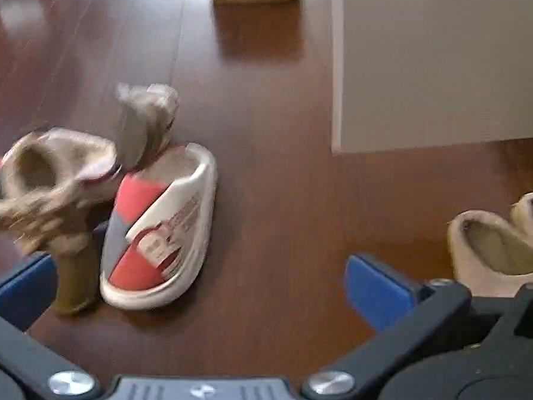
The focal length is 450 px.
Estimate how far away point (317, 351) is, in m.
0.463
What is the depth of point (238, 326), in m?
0.501
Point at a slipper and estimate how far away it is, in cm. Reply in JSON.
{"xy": [158, 230], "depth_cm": 51.8}
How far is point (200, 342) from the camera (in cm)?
49.4
